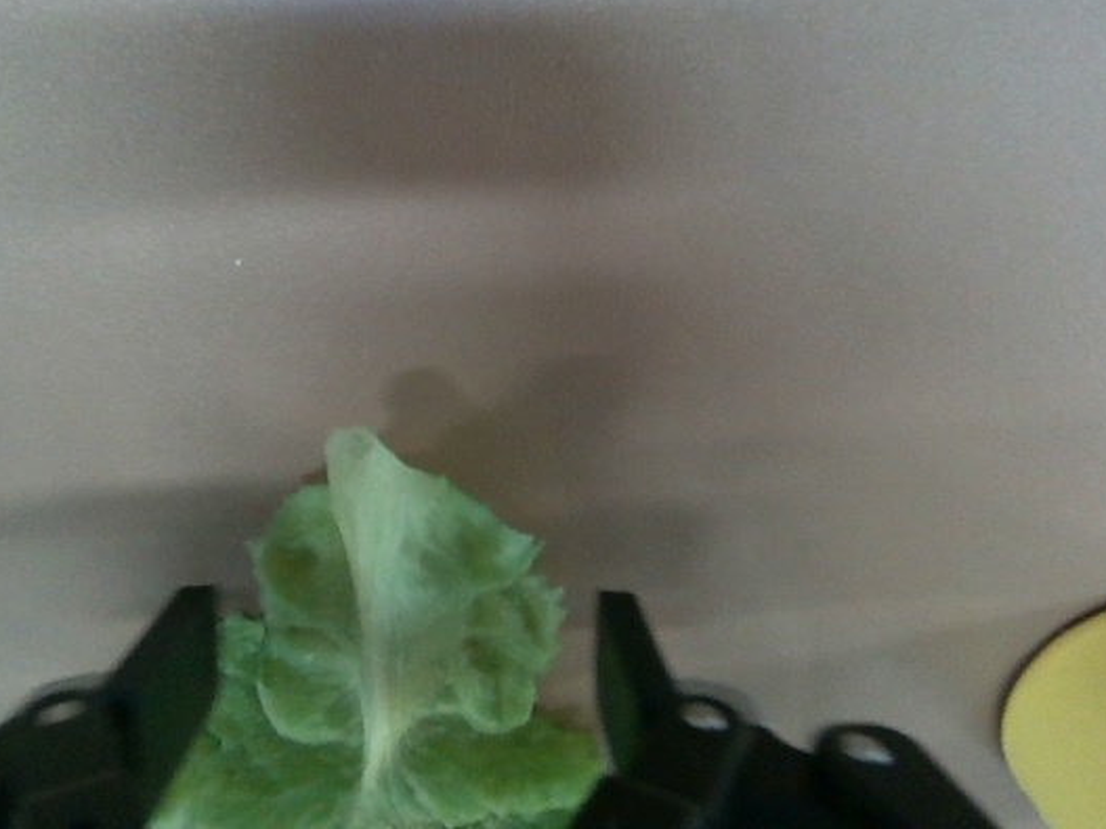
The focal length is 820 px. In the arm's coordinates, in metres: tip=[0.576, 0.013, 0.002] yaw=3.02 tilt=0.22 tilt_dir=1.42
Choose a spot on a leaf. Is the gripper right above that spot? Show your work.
Leaf: at (389, 653)
Spot straight below the gripper: (413, 624)
Offset right in the image ≈ -0.004 m
Offset up in the image ≈ 0.006 m (measured parallel to the ground, though from here the point appears below the landing spot)
Image right, in the arm's axes = (cos(yaw), sin(yaw)) = (cos(3.02), sin(3.02)) = (-0.993, 0.121)
Image up, in the arm's axes = (-sin(yaw), cos(yaw)) = (-0.121, -0.993)
Move = offset right × image right + offset up × image up = -0.004 × (-0.993, 0.121) + 0.006 × (-0.121, -0.993) = (0.003, -0.006) m
Goal = tip + move = (0.576, 0.013) + (0.003, -0.006) = (0.579, 0.007) m
Length of the move = √(0.003² + (-0.006)²) = 0.007 m
Lined up (within 0.02 m)? 0.007 < 0.02, so yes
